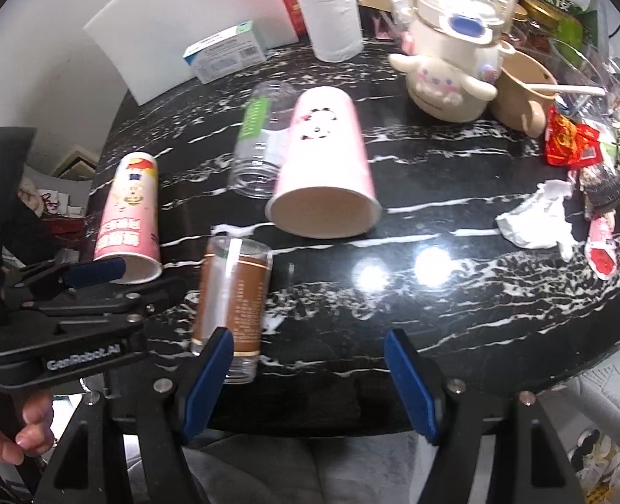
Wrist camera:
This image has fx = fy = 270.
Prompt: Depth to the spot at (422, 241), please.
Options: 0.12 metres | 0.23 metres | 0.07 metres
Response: 0.23 metres

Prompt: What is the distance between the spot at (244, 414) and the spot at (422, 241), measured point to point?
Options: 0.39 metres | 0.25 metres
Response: 0.25 metres

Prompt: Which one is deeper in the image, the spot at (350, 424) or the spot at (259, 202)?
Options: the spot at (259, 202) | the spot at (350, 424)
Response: the spot at (259, 202)

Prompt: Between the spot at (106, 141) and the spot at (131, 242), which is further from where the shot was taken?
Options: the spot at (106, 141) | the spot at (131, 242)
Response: the spot at (106, 141)

